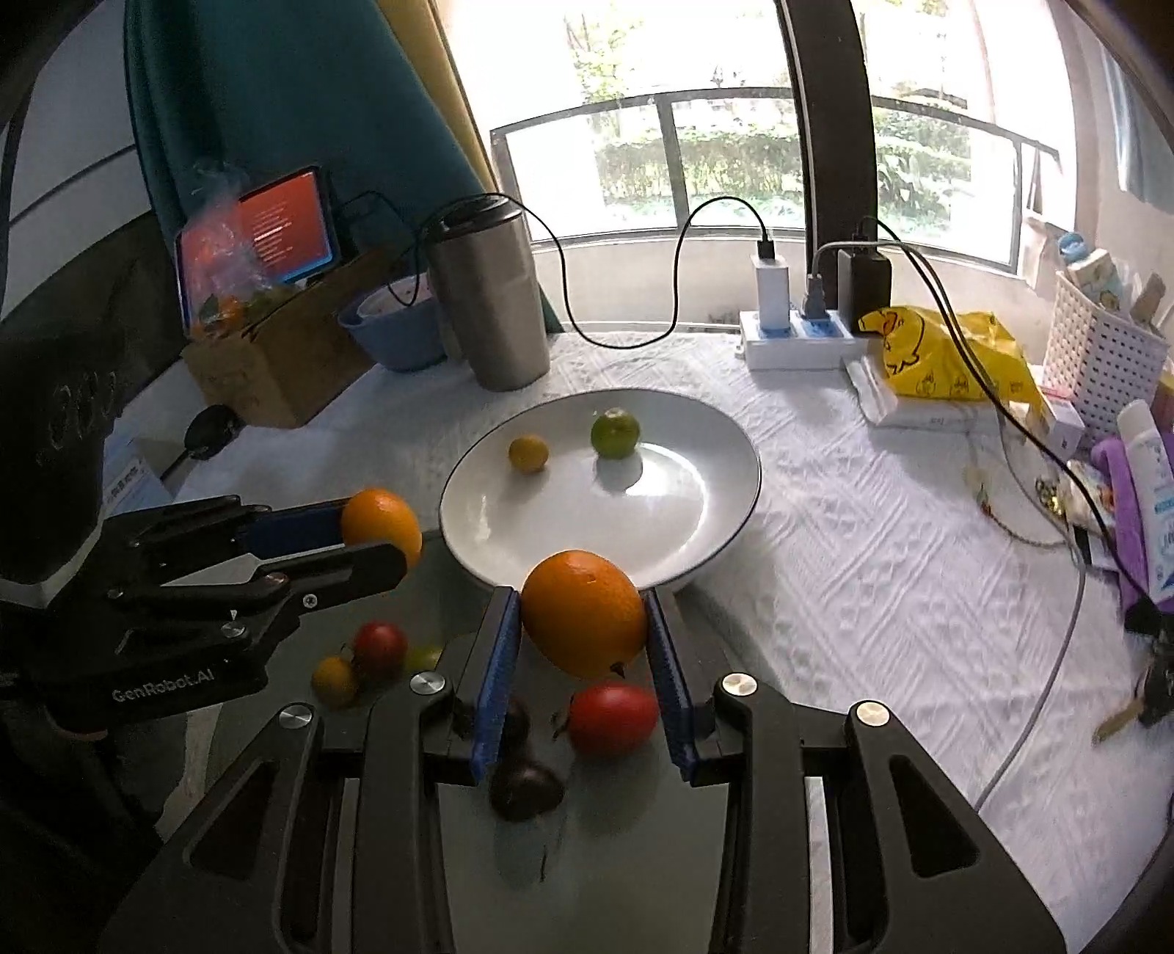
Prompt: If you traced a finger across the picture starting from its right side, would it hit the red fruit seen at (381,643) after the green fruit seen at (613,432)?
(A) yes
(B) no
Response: A

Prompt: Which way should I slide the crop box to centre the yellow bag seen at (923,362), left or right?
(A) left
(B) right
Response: B

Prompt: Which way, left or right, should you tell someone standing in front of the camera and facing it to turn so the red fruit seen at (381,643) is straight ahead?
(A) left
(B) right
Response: B

